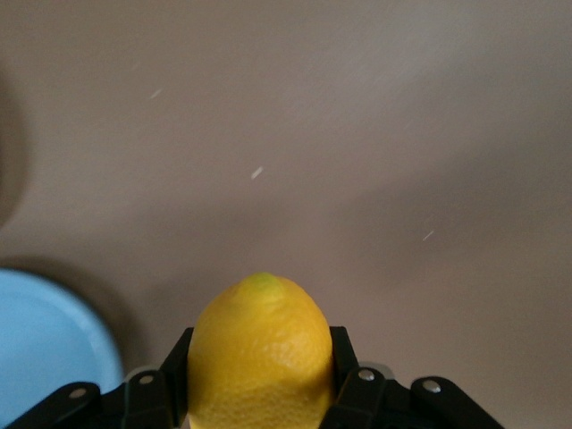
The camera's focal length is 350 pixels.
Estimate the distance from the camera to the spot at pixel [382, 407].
I'd say 10.1 centimetres.
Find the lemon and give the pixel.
[260, 353]
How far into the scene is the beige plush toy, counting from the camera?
I don't see any beige plush toy in this image.
